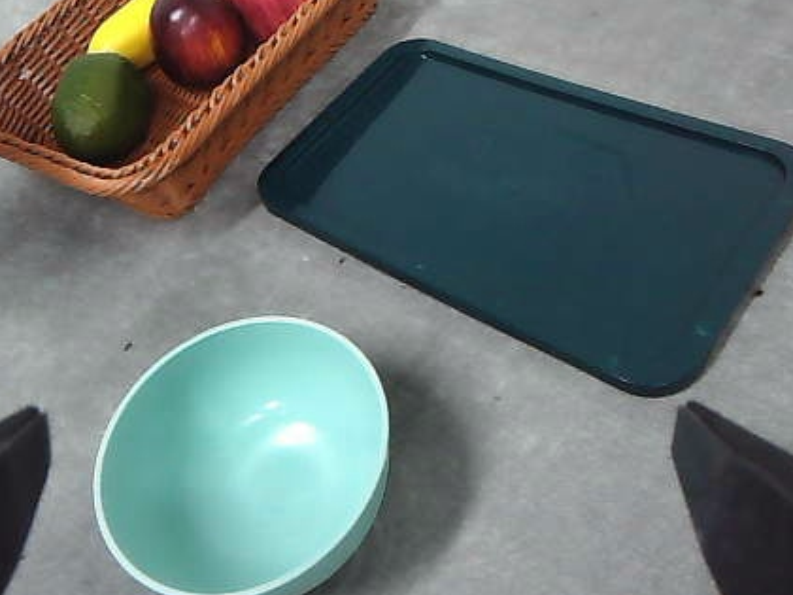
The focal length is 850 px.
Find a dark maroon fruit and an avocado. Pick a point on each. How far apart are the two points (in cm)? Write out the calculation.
Dark maroon fruit: pixel (199, 33), depth ≈ 52.9 cm
Avocado: pixel (102, 104), depth ≈ 51.0 cm
Offset in the image plane ≈ 7.2 cm
Depth offset = 52.9 − 51.0 = 1.9 cm
Total distance = √(offset in the image plane² + depth offset²) = √(7.2² + 1.9²) = 7.4 cm
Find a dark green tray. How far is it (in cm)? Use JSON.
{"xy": [544, 203], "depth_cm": 45.0}
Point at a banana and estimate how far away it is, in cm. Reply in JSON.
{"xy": [140, 12], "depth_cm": 57.1}
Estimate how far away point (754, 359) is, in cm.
37.0
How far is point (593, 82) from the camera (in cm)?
50.9
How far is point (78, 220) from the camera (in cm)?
52.8
